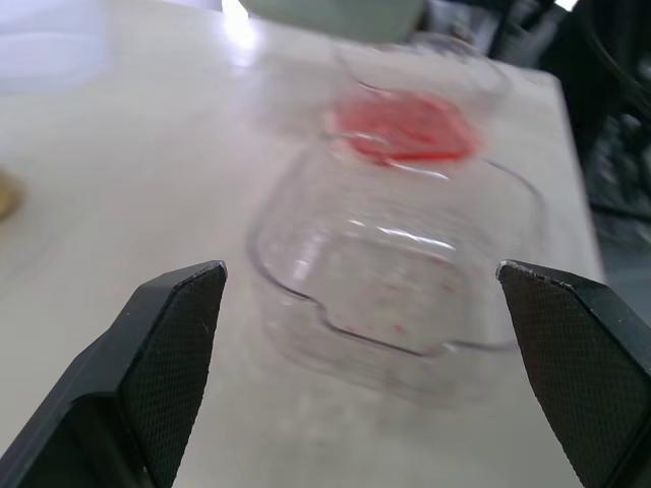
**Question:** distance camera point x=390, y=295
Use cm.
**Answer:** 26.8 cm

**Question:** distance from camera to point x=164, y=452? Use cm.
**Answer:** 6.6 cm

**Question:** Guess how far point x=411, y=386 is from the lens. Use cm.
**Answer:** 22.2 cm

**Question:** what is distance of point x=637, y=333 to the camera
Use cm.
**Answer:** 6.3 cm

